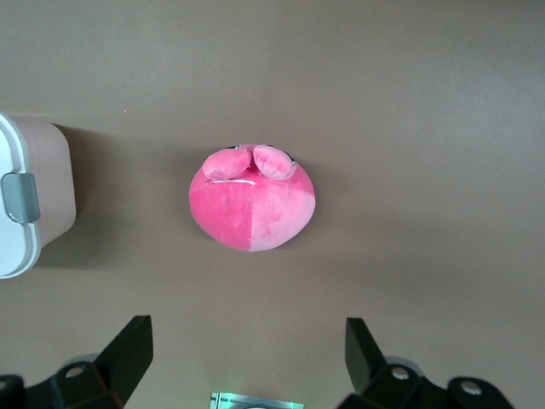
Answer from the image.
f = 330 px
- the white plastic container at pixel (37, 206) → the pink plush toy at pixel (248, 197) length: 0.28 m
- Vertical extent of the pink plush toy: 0.17 m
